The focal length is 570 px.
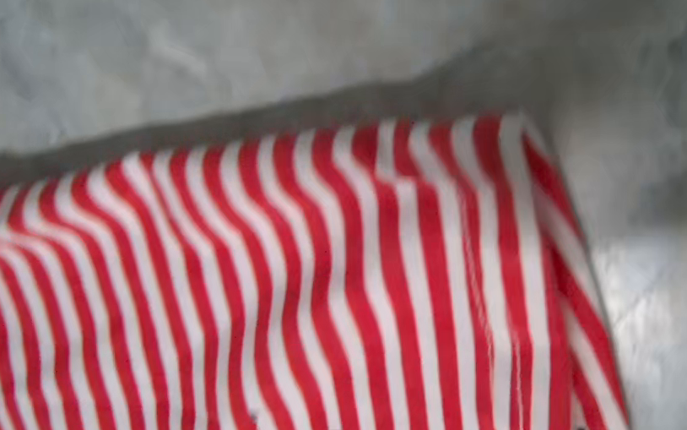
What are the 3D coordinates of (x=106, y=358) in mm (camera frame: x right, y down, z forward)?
(-61, 35, 177)

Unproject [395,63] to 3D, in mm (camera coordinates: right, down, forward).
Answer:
(11, -28, 112)

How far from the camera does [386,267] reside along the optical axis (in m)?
0.127

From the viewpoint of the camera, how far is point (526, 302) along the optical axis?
0.118 meters

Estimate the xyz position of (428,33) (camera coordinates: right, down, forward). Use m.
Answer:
(0.017, -0.033, 0.106)

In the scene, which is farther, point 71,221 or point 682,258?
point 71,221

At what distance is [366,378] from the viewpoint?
147 mm

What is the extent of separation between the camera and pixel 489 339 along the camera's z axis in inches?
4.96

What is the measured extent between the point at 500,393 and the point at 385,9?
84 mm

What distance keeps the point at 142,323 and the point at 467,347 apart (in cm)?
8.7

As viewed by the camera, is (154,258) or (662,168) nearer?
(662,168)

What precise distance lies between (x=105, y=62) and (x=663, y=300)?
0.132 metres

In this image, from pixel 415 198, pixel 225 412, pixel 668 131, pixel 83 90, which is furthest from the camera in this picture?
pixel 225 412

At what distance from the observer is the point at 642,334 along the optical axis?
0.115 metres

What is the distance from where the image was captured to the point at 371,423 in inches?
6.03

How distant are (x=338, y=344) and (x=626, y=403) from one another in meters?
0.068

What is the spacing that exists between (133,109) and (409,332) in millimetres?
80

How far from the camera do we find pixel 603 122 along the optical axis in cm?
10.0

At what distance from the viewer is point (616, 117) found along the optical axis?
98 mm

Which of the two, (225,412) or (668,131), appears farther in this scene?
(225,412)

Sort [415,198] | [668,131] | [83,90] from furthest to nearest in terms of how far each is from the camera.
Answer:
1. [83,90]
2. [415,198]
3. [668,131]

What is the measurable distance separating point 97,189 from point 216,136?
32 mm

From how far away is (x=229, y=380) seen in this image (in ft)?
0.537
